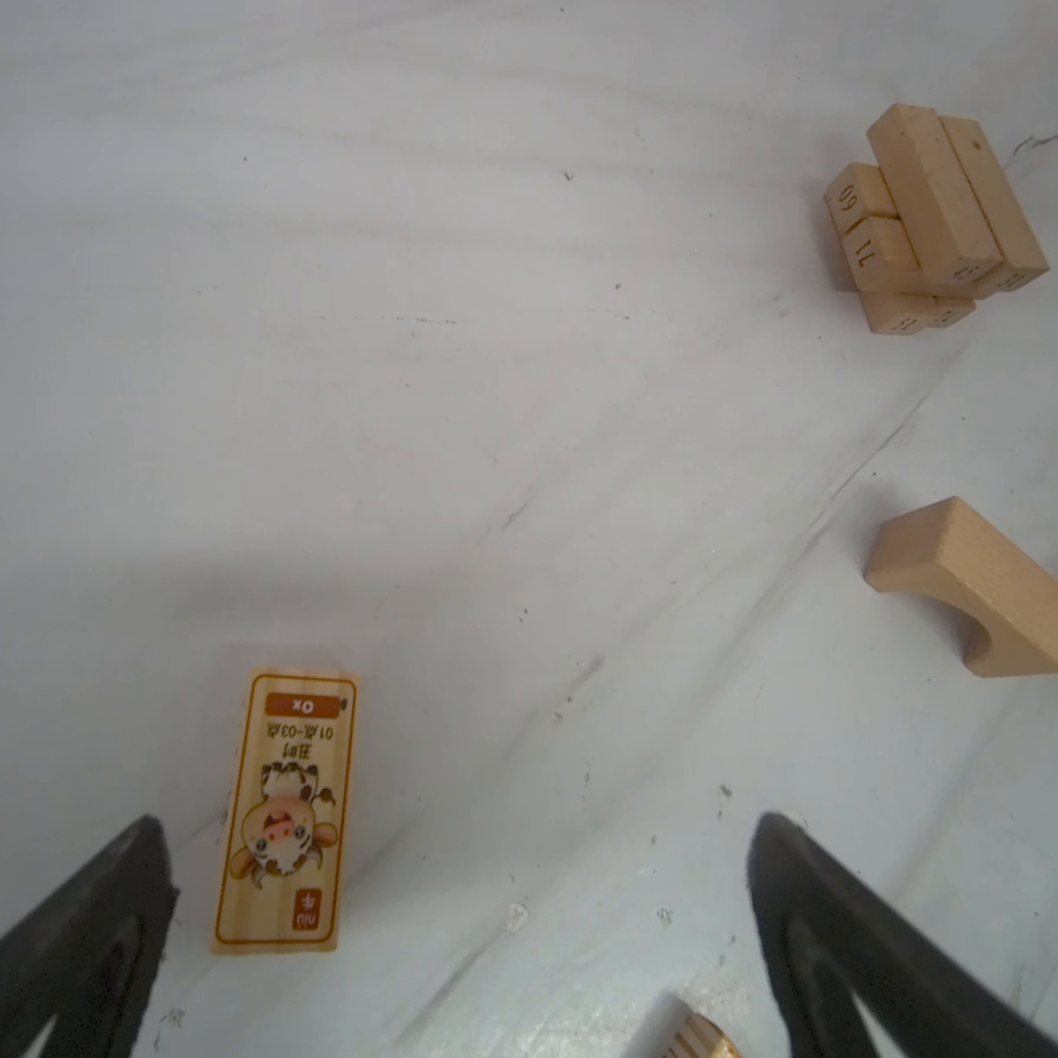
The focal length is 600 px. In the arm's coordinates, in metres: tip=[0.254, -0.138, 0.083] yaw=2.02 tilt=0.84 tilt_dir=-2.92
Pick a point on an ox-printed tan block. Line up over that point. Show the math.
Ox-printed tan block: at (284, 805)
Where the gripper would land: (389, 808)
Offset right in the image ≈ -0.027 m
Offset up in the image ≈ 0.003 m
Image right, in the arm's axes = (cos(yaw), sin(yaw)) = (cos(2.02), sin(2.02)) = (-0.434, 0.901)
Image up, in the arm's axes = (-sin(yaw), cos(yaw)) = (-0.901, -0.434)
Move = offset right · image right + offset up · image up = -0.027 · (-0.434, 0.901) + 0.003 · (-0.901, -0.434) = (0.009, -0.026) m
New position = tip + move = (0.254, -0.138) + (0.009, -0.026) = (0.263, -0.164) m
Length of the move = √(0.009² + (-0.026)²) = 0.028 m
Lined up already (within 0.02 m)? 0.028 ≥ 0.02, so no
